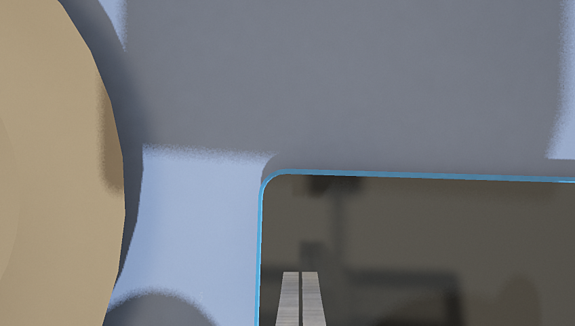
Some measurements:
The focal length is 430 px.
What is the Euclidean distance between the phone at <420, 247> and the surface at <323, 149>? 5.2 cm
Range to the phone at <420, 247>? 15.6 cm
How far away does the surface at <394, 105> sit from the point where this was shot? 16.6 cm
